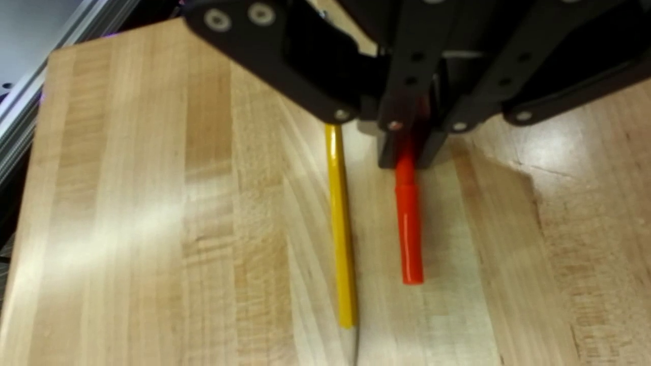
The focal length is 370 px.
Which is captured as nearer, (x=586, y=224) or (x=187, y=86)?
(x=586, y=224)

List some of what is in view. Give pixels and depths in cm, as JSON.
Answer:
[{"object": "yellow pencil", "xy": [340, 223], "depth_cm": 15.0}, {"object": "red pen", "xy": [410, 229], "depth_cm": 13.5}]

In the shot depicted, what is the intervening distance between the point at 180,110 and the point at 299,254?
0.325 feet

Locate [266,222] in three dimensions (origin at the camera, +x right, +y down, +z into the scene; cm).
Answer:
(-2.7, 1.7, 16.2)

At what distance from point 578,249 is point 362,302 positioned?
80mm

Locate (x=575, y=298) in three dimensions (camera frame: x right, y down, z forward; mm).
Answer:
(86, 39, 129)

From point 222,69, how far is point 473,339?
0.550ft

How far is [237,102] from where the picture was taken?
18.4cm

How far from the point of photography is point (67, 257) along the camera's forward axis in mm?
179

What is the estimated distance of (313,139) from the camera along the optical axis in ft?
0.556

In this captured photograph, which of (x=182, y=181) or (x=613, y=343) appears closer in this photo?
(x=613, y=343)

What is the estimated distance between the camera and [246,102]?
0.601 feet

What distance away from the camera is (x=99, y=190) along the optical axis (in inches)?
7.37

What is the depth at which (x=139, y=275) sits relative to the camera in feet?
0.552

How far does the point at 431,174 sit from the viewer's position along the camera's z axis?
0.503ft

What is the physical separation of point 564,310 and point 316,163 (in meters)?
0.108

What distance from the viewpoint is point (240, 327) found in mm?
151
